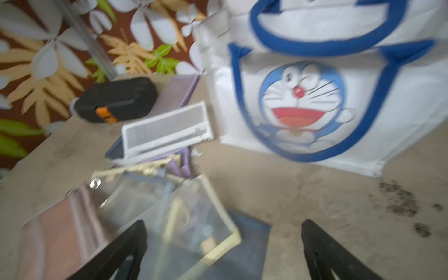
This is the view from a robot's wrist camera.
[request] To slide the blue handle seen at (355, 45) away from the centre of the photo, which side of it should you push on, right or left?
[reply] left
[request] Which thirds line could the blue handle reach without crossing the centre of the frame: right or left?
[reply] right
